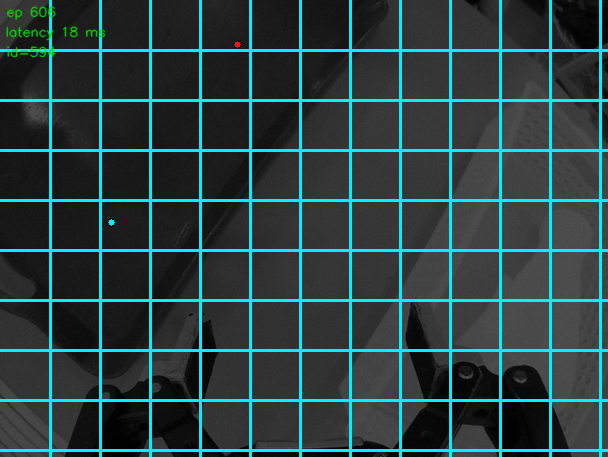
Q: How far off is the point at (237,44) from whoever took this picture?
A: 9.8 inches.
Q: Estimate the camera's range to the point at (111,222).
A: Somewhere near 9.0 inches.
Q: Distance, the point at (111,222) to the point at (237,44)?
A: Close to 6.8 inches.
